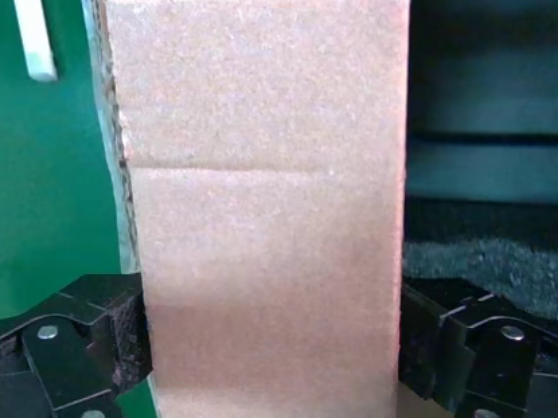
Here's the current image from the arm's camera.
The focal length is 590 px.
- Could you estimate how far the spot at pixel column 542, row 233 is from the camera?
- Approximately 14 in
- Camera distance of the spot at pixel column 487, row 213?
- Approximately 16 in
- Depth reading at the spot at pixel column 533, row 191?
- Approximately 16 in
